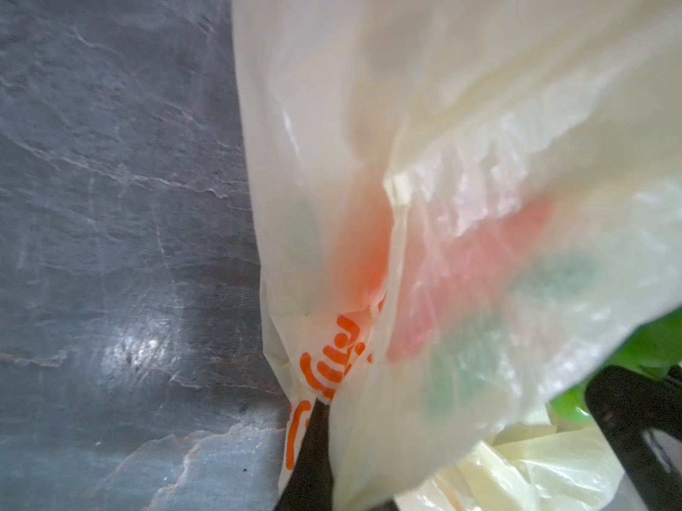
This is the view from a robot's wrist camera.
I need the actual distance from the surface at (98, 433) to the surface at (157, 294), not the on-screen one. Answer in millimetres. Roughly is fine.
Estimated: 45 mm.
From this vantage point, how far off is the surface at (157, 294) (millimetres)? Roughly is fine.
Somewhere near 91 mm.
Tell me the distance from the viewpoint to the surface at (163, 320). Answer in millimetres. Roughly is fine.
Approximately 93 mm.
depth of the surface at (210, 101)
Answer in millimetres. Roughly is fine.
About 89 mm from the camera.
So is the surface at (1, 227) further from the camera than 200 mm, would you say? Write 1 for yes and 0 for no.
0
